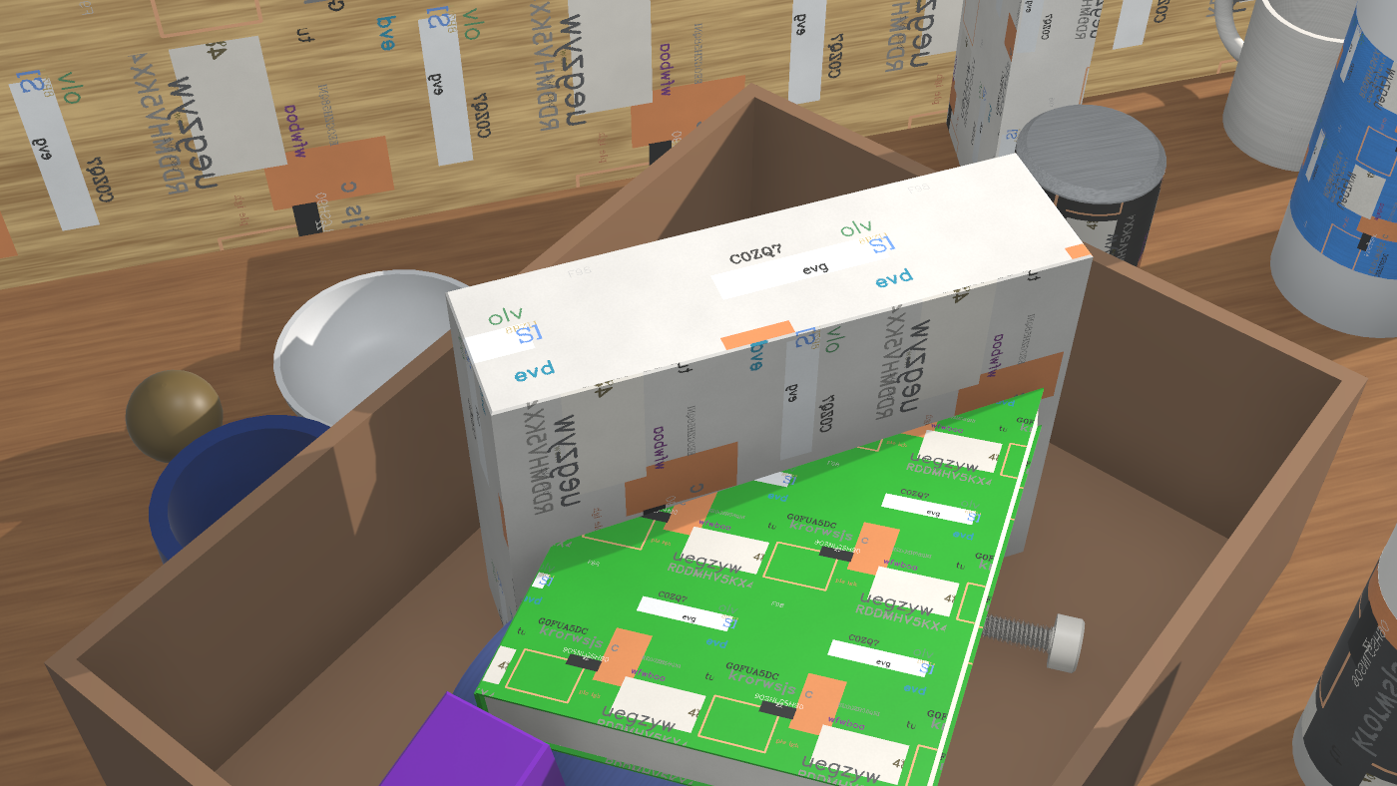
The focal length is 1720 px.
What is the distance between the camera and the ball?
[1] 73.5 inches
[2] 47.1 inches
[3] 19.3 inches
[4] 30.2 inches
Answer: [4]
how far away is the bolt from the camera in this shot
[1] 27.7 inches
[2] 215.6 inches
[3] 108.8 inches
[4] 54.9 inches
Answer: [1]
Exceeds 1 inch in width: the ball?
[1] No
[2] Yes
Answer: [2]
